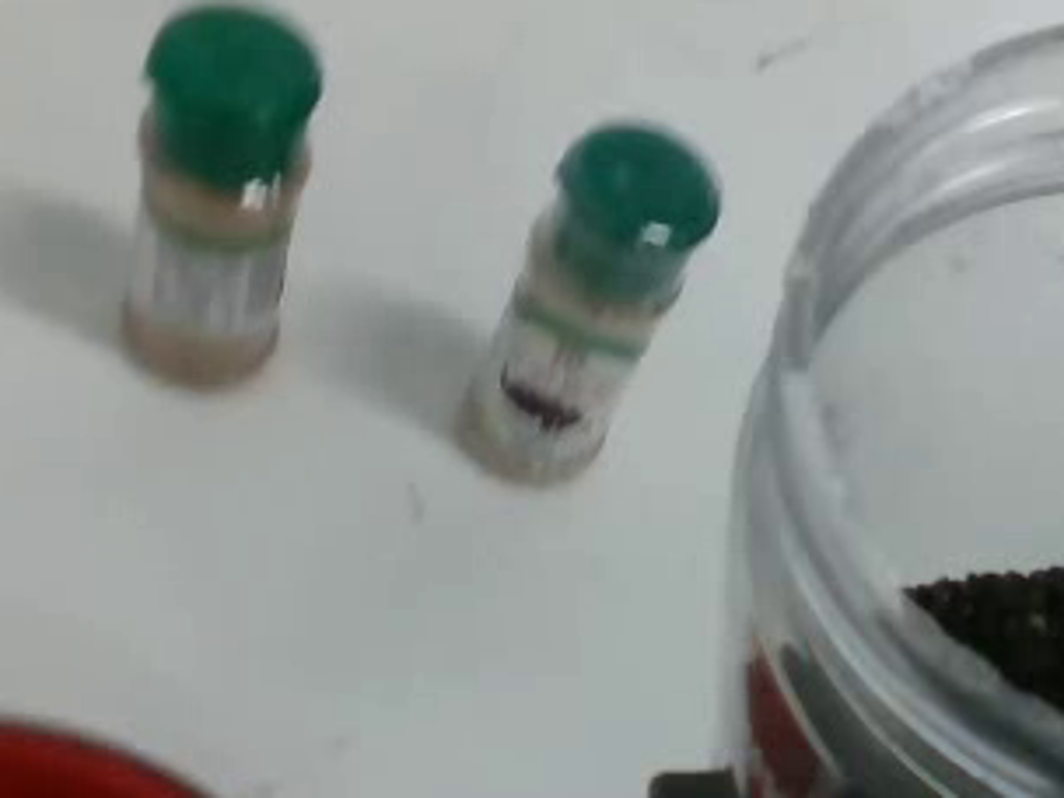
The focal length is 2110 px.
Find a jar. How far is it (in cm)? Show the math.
Position in the image: (232, 75)
Opposite edges: (142, 187), (295, 203)
Apparent size = √((295 − 142)² + (203 − 187)²) = 154 px
True size ≈ 3.3 cm
Distance = focal length × true size / apparent size = 2110 × 3.3 / 154 = 45.2 cm
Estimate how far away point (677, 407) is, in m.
0.569
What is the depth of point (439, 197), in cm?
58.1
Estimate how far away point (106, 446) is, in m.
0.511
